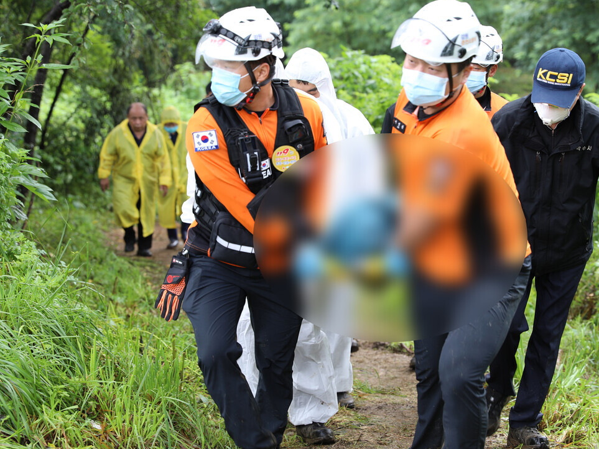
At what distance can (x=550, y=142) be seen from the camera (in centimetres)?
637

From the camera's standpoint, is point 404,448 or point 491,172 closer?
point 491,172

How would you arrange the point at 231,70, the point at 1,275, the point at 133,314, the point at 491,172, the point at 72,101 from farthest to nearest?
the point at 72,101, the point at 133,314, the point at 1,275, the point at 231,70, the point at 491,172

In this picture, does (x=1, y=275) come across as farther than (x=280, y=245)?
Yes

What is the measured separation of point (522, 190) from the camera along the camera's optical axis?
21.3ft

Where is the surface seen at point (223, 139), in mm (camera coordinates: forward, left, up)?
(5675, 324, 363)

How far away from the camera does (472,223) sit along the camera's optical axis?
4.69 metres

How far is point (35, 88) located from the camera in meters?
11.3

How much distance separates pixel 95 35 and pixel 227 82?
546 inches

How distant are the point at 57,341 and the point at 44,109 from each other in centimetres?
2244

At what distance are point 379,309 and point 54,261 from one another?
4501 millimetres

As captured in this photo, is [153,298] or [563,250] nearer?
[563,250]

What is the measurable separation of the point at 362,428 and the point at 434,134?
113 inches

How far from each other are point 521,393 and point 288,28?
38.8 metres

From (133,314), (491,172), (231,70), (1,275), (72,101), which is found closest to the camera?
(491,172)

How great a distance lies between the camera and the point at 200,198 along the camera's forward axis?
5938 millimetres

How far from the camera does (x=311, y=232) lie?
482 centimetres

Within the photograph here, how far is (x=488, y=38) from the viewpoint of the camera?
7881 mm

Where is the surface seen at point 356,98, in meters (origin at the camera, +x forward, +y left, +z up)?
(13.75, -0.59, 1.31)

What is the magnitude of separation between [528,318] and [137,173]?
24.7 feet

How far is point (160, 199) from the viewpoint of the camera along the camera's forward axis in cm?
1746

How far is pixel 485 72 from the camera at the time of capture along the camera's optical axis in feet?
25.3

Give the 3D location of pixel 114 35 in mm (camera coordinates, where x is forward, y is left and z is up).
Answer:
(19628, 2729, 2799)
